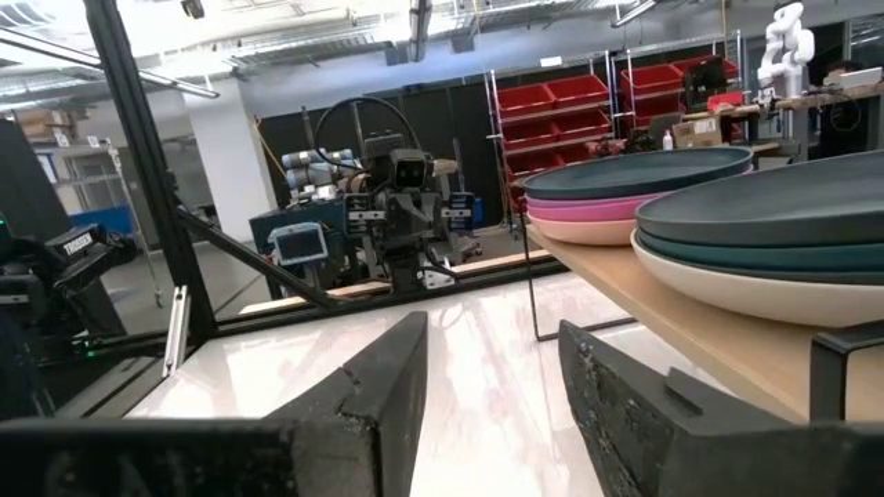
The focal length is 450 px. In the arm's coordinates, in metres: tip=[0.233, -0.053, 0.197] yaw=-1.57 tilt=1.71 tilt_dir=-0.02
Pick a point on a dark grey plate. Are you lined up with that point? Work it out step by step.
Dark grey plate: at (618, 170)
Where the gripper would land if lowered vertically: below the picture
Offset right in the picture ~ 0.152 m
Offset up in the picture ~ 0.320 m
Picture right, in the arm's axes = (cos(yaw), sin(yaw)) = (cos(-1.57), sin(-1.57)) = (0.001, -1.000)
Picture up, in the arm's axes = (-sin(yaw), cos(yaw)) = (1.000, 0.001)
Move = offset right * picture right + offset up * picture up = 0.152 * (0.001, -1.000) + 0.320 * (1.000, 0.001) = (0.320, -0.152) m
New position = tip + move = (0.233, -0.053) + (0.320, -0.152) = (0.553, -0.205) m
Length of the move = sqrt(0.320**2 + (-0.152)**2) = 0.354 m
Lined up (within 0.02 m)? 0.354 >= 0.02, so no
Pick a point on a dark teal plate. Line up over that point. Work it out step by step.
Dark teal plate: at (833, 257)
Where the gripper would land if lowered vertically: below the picture
Offset right in the picture ~ 0.128 m
Offset up in the picture ~ 0.052 m
Picture right, in the arm's axes = (cos(yaw), sin(yaw)) = (cos(-1.57), sin(-1.57)) = (0.001, -1.000)
Picture up, in the arm's axes = (-sin(yaw), cos(yaw)) = (1.000, 0.001)
Move = offset right * picture right + offset up * picture up = 0.128 * (0.001, -1.000) + 0.052 * (1.000, 0.001) = (0.052, -0.128) m
New position = tip + move = (0.233, -0.053) + (0.052, -0.128) = (0.285, -0.181) m
Length of the move = sqrt(0.052**2 + (-0.128)**2) = 0.138 m
Lined up to begin with (within 0.02 m)? 0.138 >= 0.02, so no
